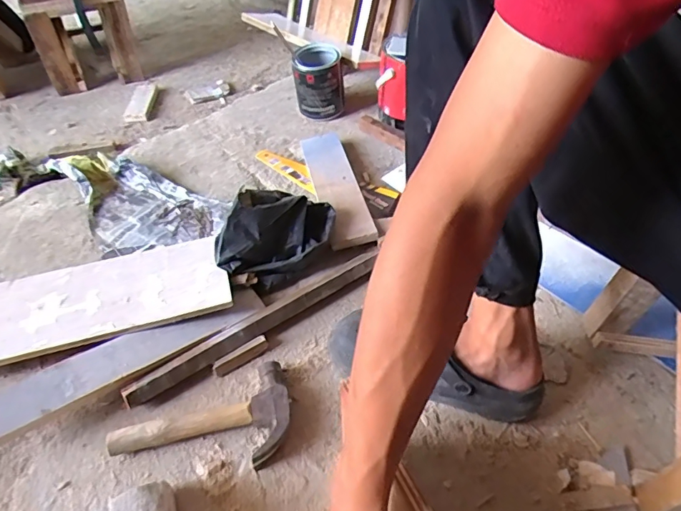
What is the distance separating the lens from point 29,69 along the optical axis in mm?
1223

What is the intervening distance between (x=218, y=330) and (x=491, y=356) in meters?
0.365

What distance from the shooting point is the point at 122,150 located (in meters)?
1.008

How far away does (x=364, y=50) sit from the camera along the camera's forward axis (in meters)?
1.160

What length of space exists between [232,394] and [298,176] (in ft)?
1.539

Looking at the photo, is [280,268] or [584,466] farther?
[280,268]

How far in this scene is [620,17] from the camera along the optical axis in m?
0.221

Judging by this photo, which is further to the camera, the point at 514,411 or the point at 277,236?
the point at 277,236

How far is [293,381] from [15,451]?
0.343 meters

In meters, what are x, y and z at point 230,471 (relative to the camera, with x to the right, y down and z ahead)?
(-0.130, 0.255, 0.561)

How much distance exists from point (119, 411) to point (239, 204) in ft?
1.082

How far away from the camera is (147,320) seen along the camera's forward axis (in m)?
0.644

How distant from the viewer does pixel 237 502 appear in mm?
542

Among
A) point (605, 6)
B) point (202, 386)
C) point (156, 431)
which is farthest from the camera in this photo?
point (202, 386)

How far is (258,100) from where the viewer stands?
1138 mm

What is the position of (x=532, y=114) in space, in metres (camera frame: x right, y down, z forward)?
(0.102, -0.075, 0.253)

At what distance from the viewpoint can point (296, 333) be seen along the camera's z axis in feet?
2.262

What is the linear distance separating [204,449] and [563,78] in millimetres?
544

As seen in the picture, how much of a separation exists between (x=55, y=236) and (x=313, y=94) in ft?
1.927

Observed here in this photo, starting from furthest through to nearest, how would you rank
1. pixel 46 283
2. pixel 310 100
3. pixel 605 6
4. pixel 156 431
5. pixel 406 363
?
pixel 310 100 → pixel 46 283 → pixel 156 431 → pixel 406 363 → pixel 605 6

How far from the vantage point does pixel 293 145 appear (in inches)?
40.21

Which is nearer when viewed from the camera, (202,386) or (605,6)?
(605,6)

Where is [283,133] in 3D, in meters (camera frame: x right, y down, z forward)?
(-0.125, -0.268, 1.047)
